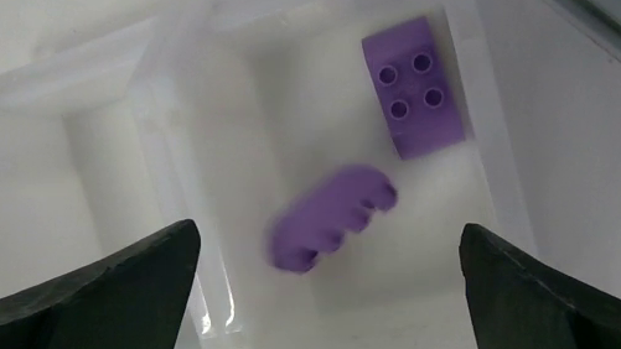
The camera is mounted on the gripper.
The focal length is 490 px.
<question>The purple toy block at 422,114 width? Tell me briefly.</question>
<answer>About 3.0 cm, judging by the image.</answer>
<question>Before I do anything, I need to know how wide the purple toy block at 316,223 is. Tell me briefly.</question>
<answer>roughly 2.8 cm</answer>
